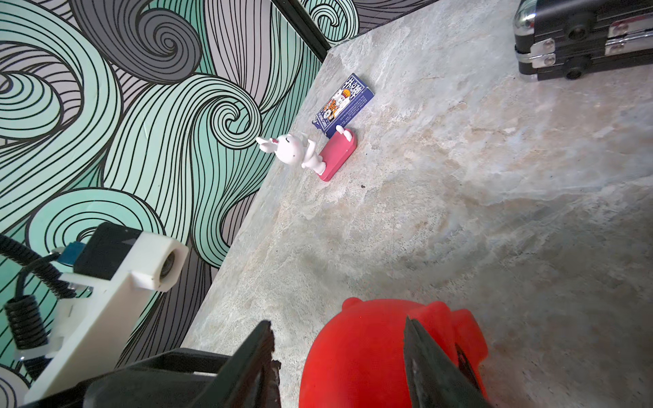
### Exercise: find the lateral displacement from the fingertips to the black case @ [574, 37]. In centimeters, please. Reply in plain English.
The lateral offset of the black case @ [574, 37] from the gripper fingertips is 16.0 centimeters to the right.

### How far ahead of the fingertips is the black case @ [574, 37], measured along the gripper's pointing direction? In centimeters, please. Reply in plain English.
Along the tool axis, the black case @ [574, 37] sits beyond the tool tip by 12.0 centimeters.

